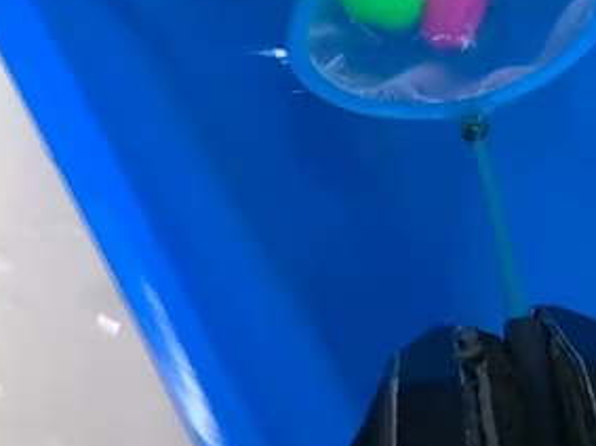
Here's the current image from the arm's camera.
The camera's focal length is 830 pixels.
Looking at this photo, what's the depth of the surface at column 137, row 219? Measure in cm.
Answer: Estimated at 12.6 cm.
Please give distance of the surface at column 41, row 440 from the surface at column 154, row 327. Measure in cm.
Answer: ~13.6 cm
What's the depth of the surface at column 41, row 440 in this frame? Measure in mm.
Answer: Roughly 235 mm from the viewpoint.
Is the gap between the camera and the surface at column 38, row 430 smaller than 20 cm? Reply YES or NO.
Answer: NO
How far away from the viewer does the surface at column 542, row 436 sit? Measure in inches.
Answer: It's 2.6 in away.
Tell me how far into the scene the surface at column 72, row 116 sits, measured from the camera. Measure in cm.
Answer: Looks like 13.5 cm.
